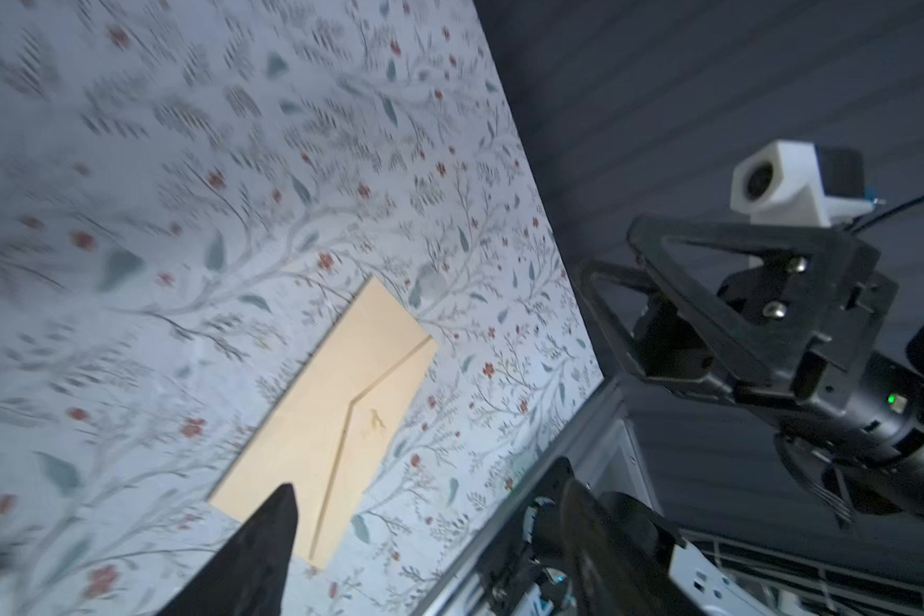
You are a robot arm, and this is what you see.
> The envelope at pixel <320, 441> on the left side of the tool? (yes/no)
yes
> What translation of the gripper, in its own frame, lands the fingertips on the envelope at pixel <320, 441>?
left: 3.5 inches, then down: 5.9 inches, then forward: 6.3 inches
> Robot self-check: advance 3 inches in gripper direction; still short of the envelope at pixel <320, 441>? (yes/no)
yes
